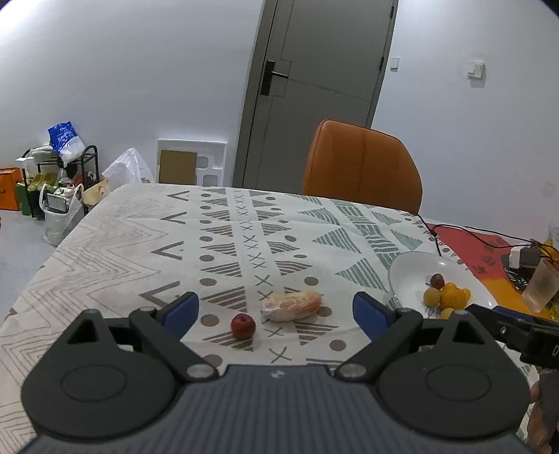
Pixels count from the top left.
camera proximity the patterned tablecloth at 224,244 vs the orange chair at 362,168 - The patterned tablecloth.
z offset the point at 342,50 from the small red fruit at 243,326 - 1.113 meters.
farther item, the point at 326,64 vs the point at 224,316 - The point at 326,64.
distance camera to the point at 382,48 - 1.344 meters.
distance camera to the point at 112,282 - 0.240 meters.
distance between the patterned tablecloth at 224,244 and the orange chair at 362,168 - 0.634 meters.
